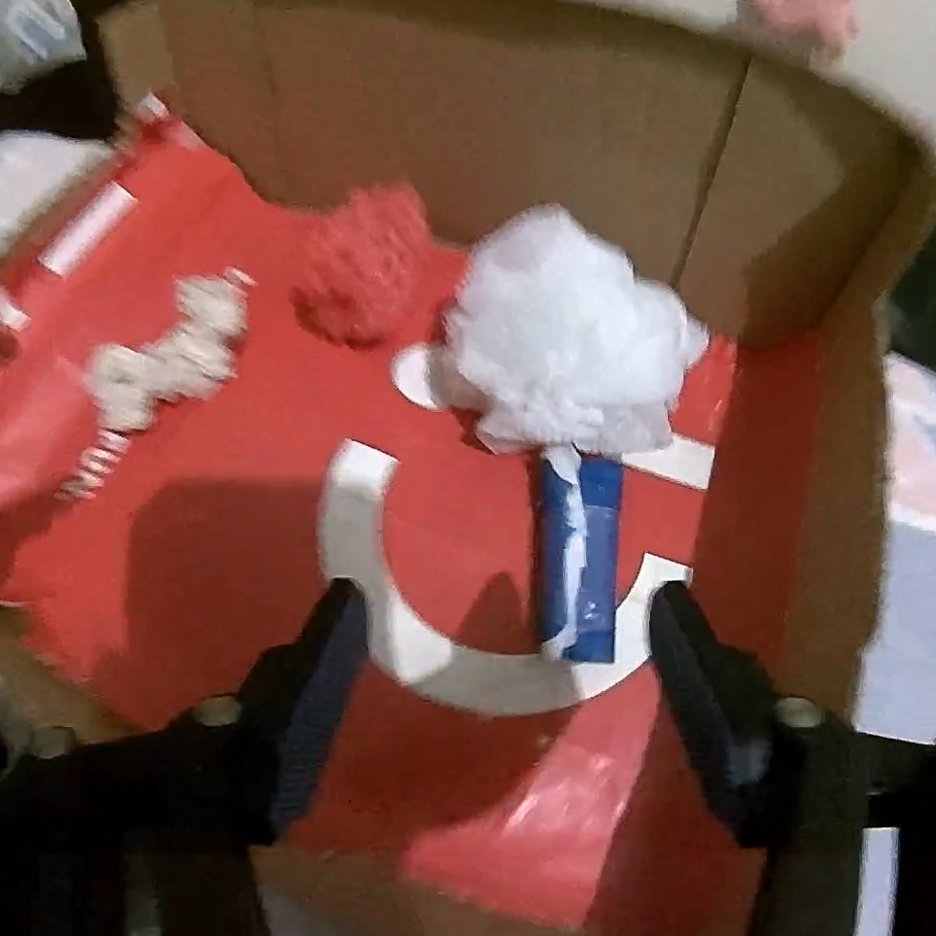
### The blue tube located at (581, 515) and the box located at (748, 182): distance? (in m) A rough figure will do. Reply in plain English.
It comes to 0.14 metres.

### 0.05 metres of clearance, enough for the blue tube located at (581, 515)?
yes

### camera to the blue tube located at (581, 515) distance pls
(in m) A rough figure will do. Reply in plain English.
0.20 metres, roughly.

